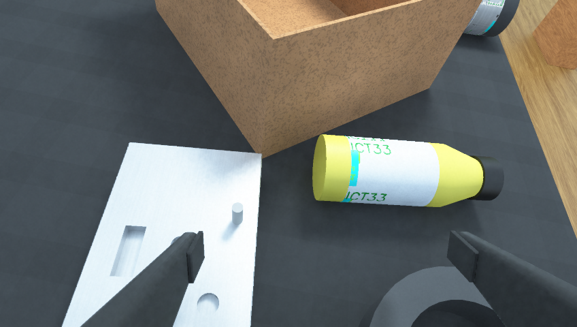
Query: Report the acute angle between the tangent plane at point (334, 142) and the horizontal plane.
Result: 12°.
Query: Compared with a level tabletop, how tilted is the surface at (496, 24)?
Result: 84°.
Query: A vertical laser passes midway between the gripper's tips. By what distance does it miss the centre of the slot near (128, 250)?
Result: 4 inches.
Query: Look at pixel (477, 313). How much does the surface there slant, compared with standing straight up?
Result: 0°.
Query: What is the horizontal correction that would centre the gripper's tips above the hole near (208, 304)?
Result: 2 inches.
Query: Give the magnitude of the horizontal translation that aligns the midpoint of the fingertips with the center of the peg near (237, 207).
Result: 2 inches.
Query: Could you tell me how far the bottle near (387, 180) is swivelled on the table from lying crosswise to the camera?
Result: 1°.
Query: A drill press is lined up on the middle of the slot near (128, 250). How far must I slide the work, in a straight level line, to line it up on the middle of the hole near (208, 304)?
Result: 2 inches.
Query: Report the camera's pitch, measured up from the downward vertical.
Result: 37°.
